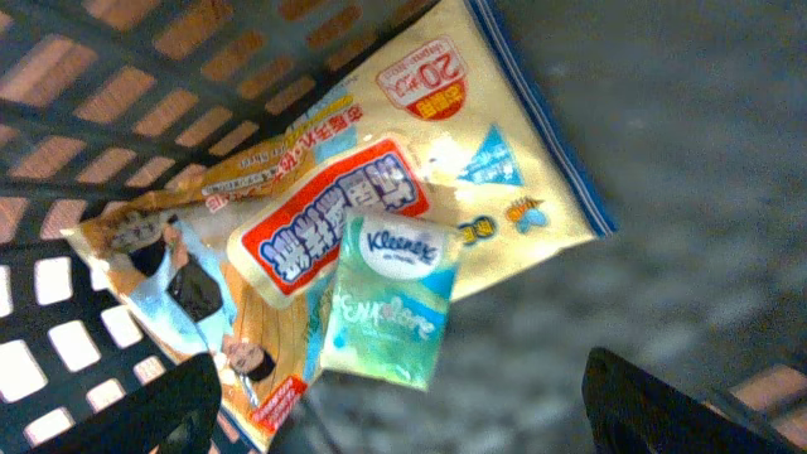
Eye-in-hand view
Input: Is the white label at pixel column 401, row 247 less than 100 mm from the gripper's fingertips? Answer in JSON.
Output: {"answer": true}
